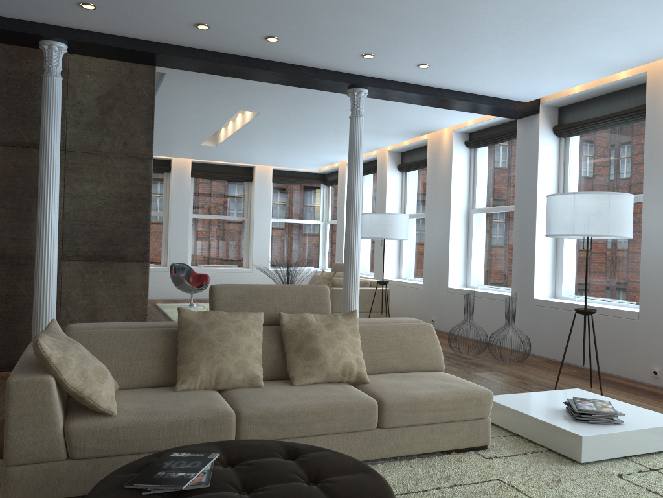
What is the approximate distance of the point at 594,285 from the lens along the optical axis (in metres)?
6.48

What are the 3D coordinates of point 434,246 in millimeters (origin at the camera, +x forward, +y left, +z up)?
(8896, -1600, 35)

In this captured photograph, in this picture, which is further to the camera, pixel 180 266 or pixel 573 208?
pixel 180 266

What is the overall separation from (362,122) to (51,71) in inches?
118

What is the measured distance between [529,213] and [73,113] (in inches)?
203

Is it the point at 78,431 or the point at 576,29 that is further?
the point at 576,29

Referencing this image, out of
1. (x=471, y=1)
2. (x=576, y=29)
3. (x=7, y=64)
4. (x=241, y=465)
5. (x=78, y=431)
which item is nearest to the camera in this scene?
(x=241, y=465)

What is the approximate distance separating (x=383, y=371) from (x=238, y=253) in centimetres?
978

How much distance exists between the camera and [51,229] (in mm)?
4983

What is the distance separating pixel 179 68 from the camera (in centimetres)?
559

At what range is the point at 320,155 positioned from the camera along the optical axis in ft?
36.8

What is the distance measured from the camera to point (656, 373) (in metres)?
5.35

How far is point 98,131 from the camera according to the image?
5393 millimetres

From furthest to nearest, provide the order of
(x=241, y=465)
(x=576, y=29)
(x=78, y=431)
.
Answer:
(x=576, y=29), (x=78, y=431), (x=241, y=465)

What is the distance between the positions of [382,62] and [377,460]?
12.4 feet

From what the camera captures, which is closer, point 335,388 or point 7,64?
point 335,388

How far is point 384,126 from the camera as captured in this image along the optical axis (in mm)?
8346

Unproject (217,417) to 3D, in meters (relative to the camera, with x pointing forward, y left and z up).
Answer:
(2.78, 0.55, -0.81)

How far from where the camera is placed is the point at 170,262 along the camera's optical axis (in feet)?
40.2

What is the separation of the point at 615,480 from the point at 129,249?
14.5 ft

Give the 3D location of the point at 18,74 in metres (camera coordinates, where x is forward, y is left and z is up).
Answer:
(5.13, 2.80, 1.56)

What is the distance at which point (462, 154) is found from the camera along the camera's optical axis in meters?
8.60

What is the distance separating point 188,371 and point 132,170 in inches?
118
